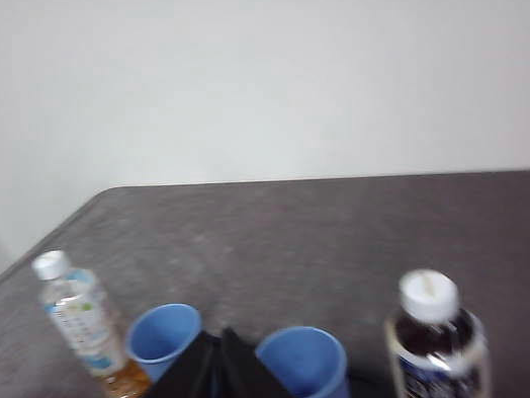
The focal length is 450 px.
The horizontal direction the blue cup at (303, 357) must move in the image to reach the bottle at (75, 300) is left.
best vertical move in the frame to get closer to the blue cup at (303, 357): down
